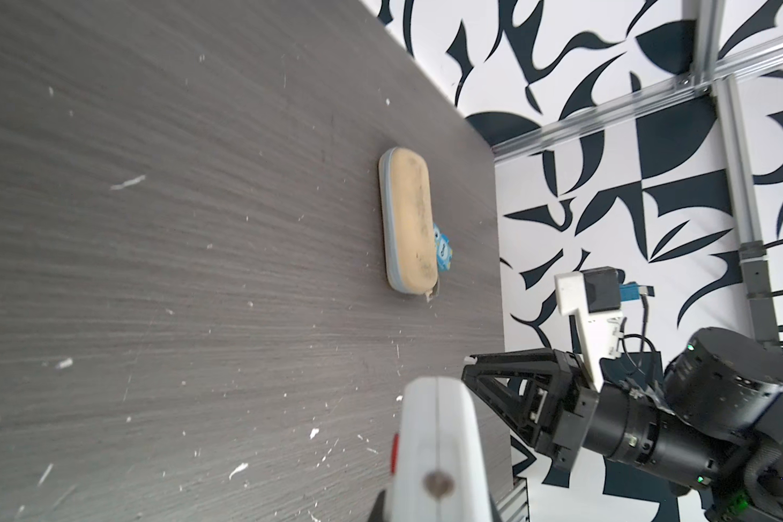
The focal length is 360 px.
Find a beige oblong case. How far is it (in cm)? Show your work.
Pixel: (412, 273)
Edge pixels: (402, 148), (414, 293)
Apparent span = √((414 - 402)² + (293 - 148)²) = 145 px
Actual span ≈ 17.6 cm
Depth = focal length · actual span / apparent span = 360 · 17.6 / 145 = 43.7 cm
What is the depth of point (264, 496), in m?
0.31
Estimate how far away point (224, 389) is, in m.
0.29
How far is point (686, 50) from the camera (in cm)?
64.0
